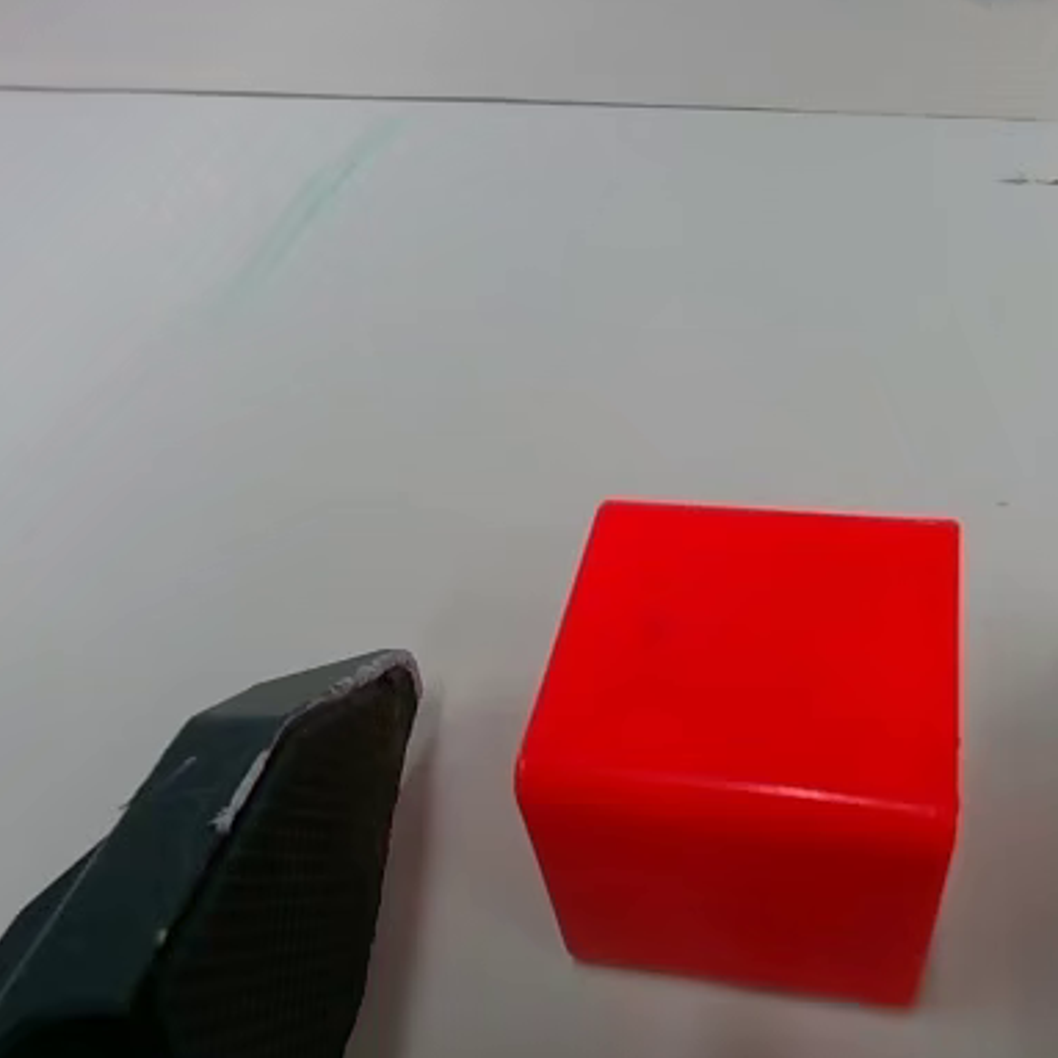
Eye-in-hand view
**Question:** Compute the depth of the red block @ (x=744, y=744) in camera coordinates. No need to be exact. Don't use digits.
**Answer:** Seventy-five millimetres.

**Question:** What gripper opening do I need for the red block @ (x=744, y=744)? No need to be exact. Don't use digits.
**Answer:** Thirty-one millimetres.

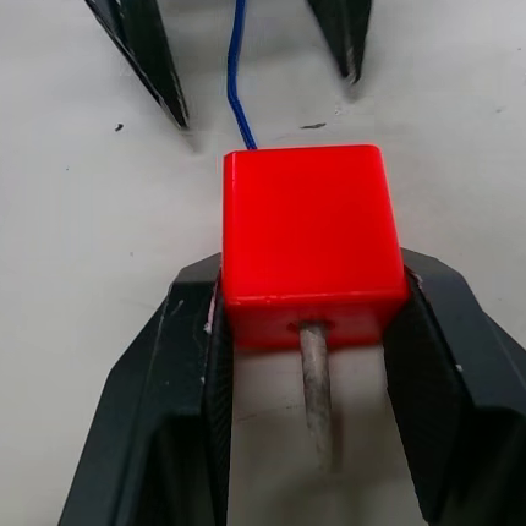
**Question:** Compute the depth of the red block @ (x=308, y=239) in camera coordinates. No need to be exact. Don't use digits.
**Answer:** Seventy-nine millimetres.

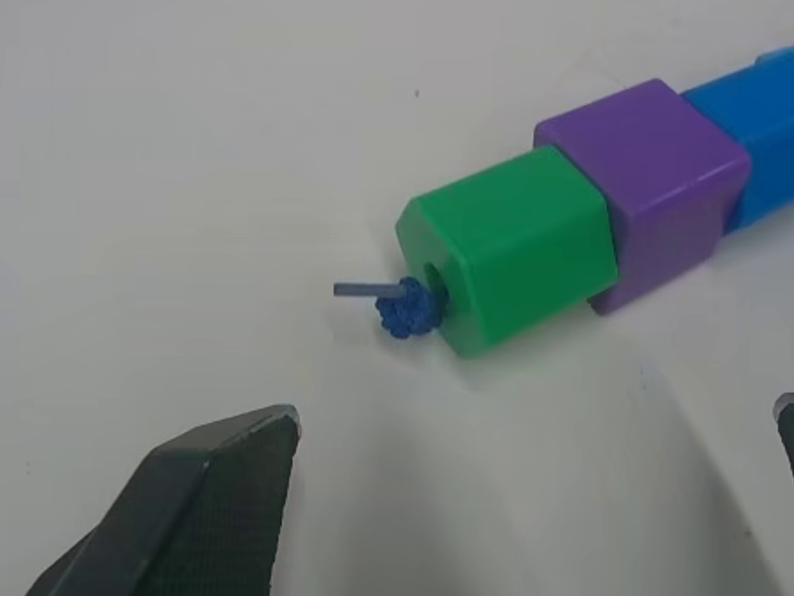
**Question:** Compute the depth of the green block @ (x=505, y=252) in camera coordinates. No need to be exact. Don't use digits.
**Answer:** One hundred twenty millimetres.

